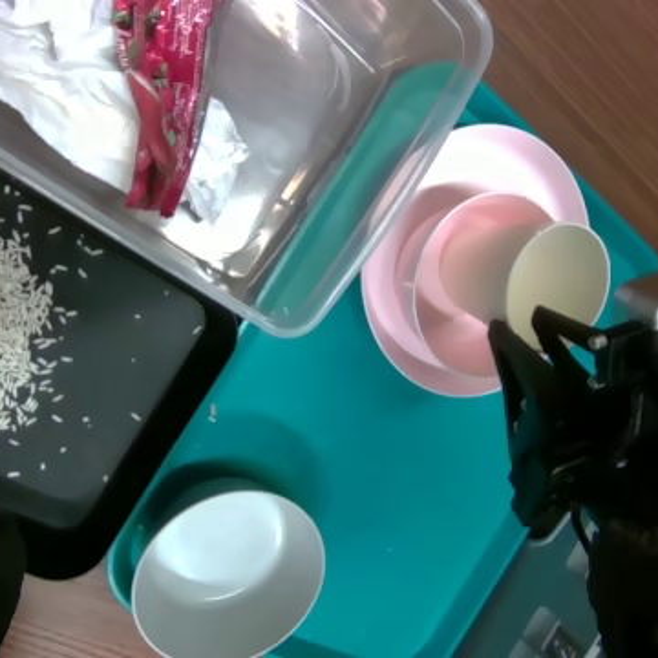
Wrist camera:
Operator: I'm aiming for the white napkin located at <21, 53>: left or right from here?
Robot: Left.
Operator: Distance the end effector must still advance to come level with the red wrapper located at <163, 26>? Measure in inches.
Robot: Roughly 9.7 inches.
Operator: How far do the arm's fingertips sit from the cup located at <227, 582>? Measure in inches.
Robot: Roughly 13.8 inches.
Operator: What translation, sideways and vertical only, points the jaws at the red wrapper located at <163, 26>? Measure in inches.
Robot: Left 2.8 inches; up 3.1 inches.
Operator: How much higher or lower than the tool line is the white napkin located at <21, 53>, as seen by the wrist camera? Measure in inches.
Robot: Up 2.7 inches.
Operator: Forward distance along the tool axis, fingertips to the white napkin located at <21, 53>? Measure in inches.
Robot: Roughly 9.1 inches.
